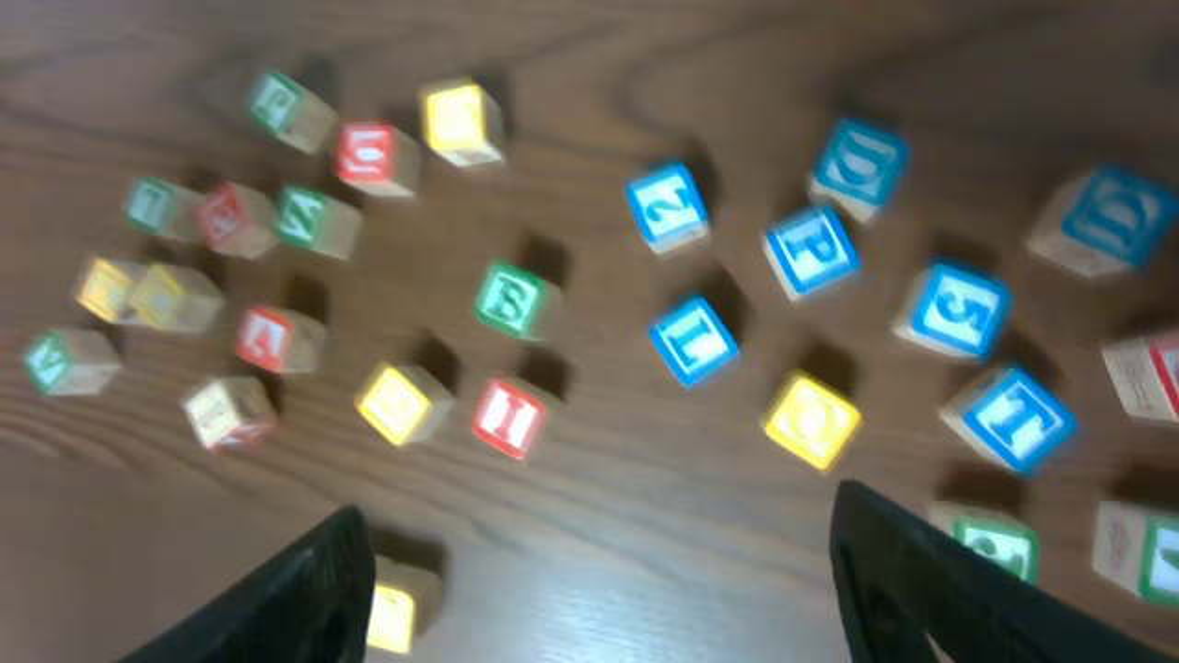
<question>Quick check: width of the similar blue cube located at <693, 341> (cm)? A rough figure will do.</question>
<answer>3 cm or so.</answer>
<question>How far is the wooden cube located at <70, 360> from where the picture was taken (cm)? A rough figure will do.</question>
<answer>About 36 cm from the camera.</answer>
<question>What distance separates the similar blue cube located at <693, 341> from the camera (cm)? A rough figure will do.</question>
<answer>Looks like 27 cm.</answer>
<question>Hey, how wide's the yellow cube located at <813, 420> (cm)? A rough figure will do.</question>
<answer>Maybe 3 cm.</answer>
